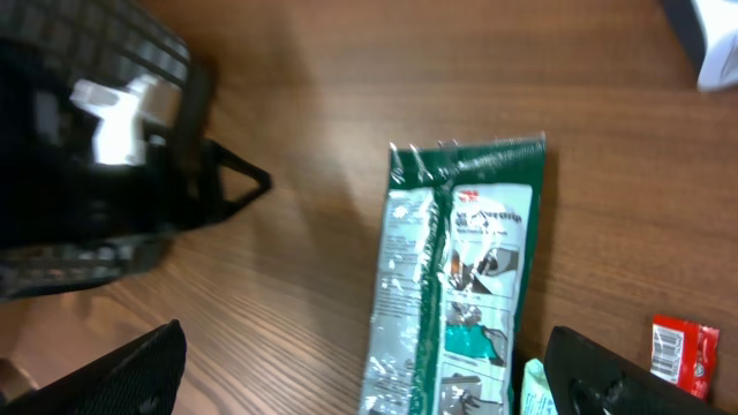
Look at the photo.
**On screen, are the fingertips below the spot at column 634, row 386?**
no

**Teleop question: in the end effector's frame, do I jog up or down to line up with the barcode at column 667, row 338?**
down

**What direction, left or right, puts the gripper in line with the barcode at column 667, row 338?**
right

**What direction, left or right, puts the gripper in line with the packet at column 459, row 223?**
right

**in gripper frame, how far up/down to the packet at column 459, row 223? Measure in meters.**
down 0.069 meters

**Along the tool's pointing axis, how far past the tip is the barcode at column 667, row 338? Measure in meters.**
0.113 meters

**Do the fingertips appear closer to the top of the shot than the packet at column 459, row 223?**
no

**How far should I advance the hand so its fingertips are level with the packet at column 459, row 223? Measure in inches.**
8.0 inches

